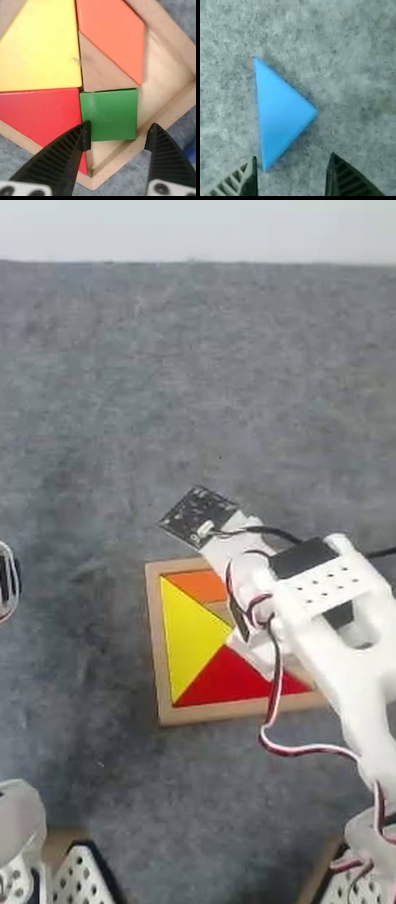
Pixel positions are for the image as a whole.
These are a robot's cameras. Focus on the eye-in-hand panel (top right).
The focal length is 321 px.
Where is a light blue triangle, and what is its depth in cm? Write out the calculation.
Position in the image: (279, 112)
Endpoints: (258, 114), (317, 110)
Span in pixels = sqrt((317 - 258)^2 + (114 - 110)^2) = 59 px
True span: about 2.3 cm
Distance = focal length * true span / span in pixels = 321 * 2.3 / 59 = 12.5 cm
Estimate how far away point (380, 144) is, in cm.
13.5
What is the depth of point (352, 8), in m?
0.13
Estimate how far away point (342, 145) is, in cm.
13.5
